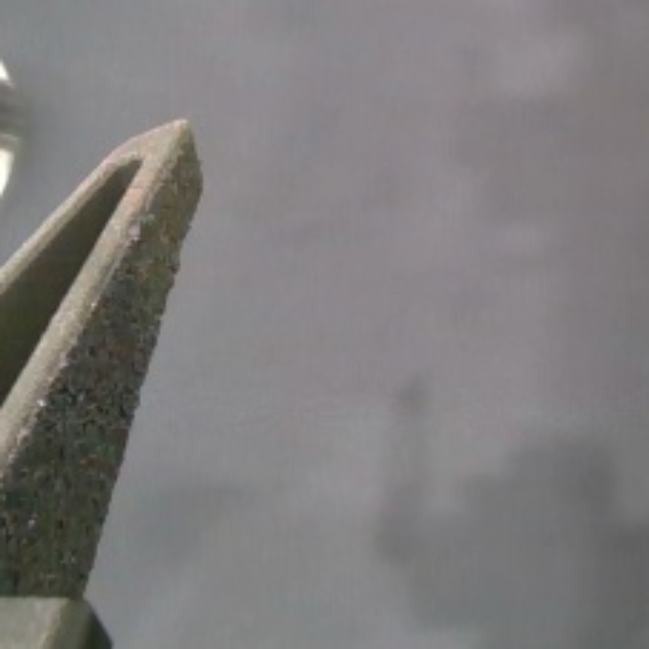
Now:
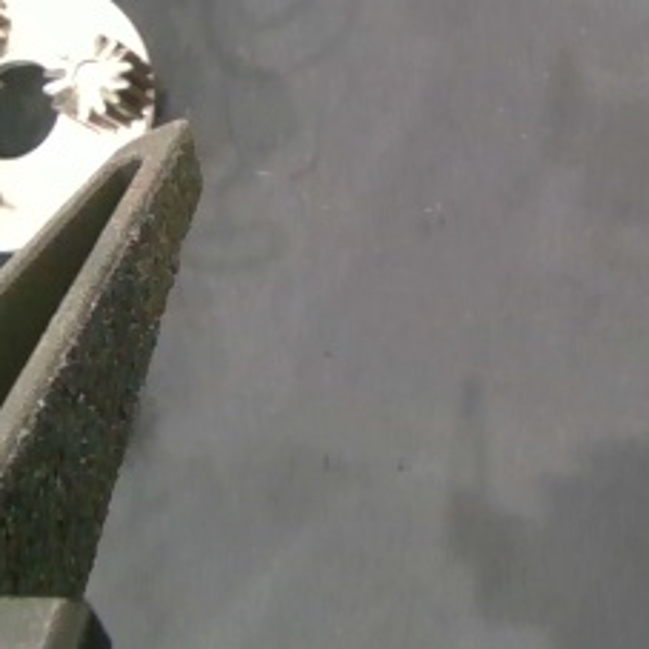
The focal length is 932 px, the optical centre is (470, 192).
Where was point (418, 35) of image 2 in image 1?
[274, 41]
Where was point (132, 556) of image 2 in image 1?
hidden
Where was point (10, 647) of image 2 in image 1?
on the gripper
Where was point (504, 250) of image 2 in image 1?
[380, 258]
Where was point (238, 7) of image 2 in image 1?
[77, 22]
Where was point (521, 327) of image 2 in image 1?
[403, 337]
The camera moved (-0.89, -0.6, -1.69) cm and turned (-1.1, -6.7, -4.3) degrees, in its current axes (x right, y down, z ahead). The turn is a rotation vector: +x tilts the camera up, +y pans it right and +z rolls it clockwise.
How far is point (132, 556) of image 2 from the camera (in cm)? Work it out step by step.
Same point in image 1: hidden, so can't triangulate
Estimated depth ≈ 40.1 cm
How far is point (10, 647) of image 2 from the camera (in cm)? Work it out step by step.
Same point in image 1: it moves with the camera, so can't triangulate
Estimated depth ≈ 6.0 cm
